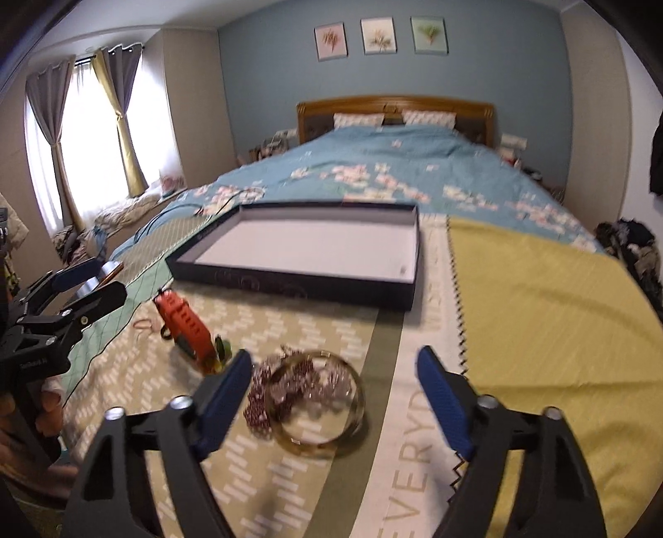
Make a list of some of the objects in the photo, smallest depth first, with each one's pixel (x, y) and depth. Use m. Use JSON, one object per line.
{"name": "gold bangle", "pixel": [328, 449], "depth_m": 0.126}
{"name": "orange wristwatch", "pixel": [182, 325], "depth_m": 0.156}
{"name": "black shallow box", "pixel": [363, 253], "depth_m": 0.291}
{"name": "blue floral blanket", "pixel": [434, 168], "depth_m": 0.997}
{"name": "wooden headboard", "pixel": [475, 120], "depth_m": 1.510}
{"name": "patterned pillow", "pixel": [446, 119], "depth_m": 1.529}
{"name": "patterned pillow", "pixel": [341, 120], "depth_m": 1.853}

